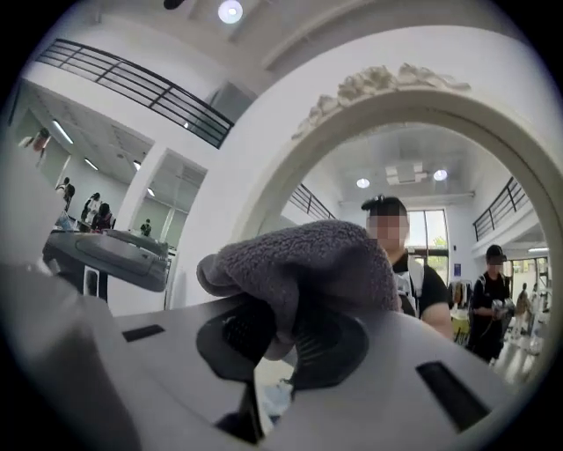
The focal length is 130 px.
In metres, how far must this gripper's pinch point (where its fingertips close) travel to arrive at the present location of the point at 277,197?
0.187

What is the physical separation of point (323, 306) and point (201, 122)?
10.400ft

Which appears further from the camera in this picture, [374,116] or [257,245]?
[374,116]

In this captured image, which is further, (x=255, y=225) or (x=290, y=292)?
(x=255, y=225)

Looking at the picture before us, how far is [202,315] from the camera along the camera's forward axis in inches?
2.07

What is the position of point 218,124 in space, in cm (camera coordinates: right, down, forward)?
(-131.1, -199.5, 214.1)

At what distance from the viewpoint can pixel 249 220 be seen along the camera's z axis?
0.243 metres

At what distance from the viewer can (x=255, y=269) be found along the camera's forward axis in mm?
75

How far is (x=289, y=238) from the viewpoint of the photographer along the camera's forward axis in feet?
0.263

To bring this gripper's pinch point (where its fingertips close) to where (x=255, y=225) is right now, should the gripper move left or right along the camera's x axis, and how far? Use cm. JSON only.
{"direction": "left", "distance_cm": 4.8}

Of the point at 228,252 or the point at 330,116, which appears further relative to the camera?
the point at 330,116

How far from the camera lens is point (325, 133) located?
0.686 ft

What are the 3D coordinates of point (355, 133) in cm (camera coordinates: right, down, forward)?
(13.2, -16.7, 20.0)

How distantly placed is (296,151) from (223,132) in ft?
9.495

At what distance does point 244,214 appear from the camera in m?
0.249

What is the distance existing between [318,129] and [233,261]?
24.8 cm

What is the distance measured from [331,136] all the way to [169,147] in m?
2.418

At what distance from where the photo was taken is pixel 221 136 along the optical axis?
2.199 m

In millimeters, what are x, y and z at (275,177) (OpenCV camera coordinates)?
(-16, -89, 243)

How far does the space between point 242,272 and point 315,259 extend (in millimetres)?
43

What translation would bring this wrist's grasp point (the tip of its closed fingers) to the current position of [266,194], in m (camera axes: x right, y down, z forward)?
(-0.026, -0.110, 0.141)

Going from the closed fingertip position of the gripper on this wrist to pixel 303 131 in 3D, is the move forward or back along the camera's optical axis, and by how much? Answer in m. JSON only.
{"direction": "forward", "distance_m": 0.110}

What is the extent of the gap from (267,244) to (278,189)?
192 mm

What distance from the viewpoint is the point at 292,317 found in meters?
0.083

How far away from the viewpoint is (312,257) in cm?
7.4
